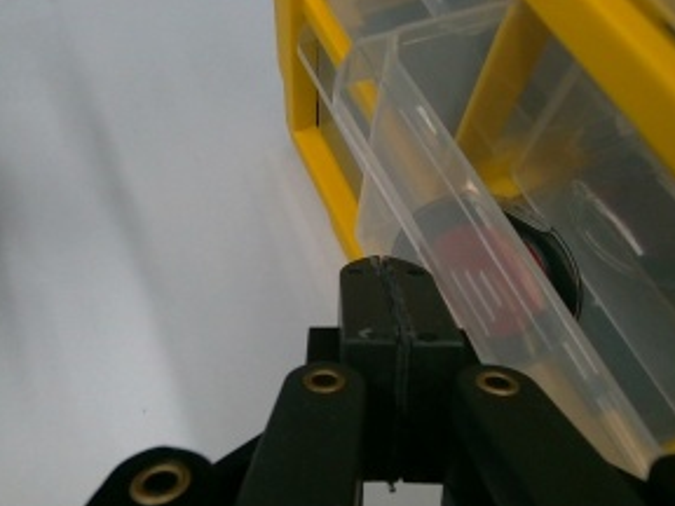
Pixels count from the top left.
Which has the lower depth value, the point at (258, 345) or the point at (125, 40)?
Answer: point at (258, 345)
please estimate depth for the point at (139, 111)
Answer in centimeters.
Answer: 35.0
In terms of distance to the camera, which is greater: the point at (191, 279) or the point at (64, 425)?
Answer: point at (191, 279)
